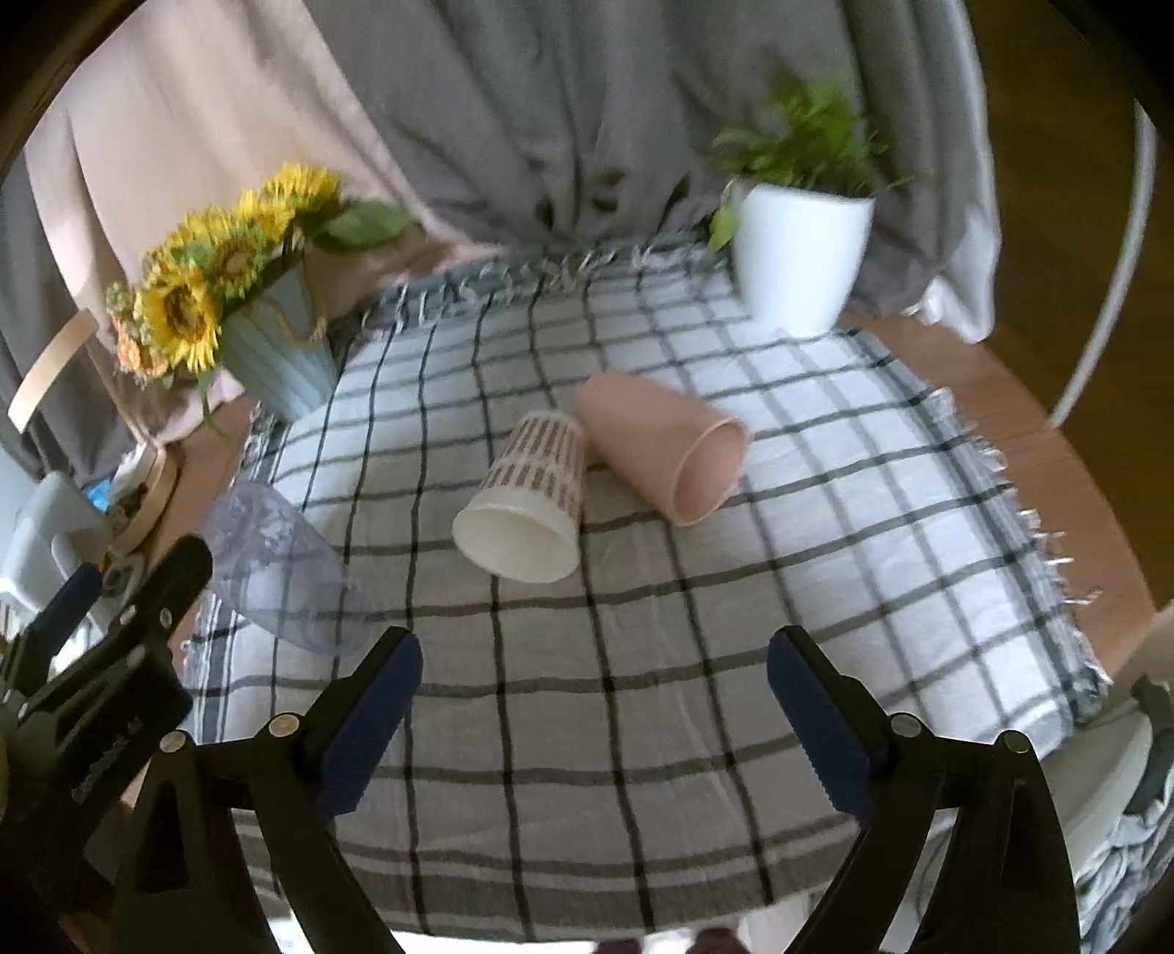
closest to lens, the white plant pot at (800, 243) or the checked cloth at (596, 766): The checked cloth
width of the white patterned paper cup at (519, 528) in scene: 6.0 cm
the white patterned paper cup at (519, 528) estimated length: 10.2 cm
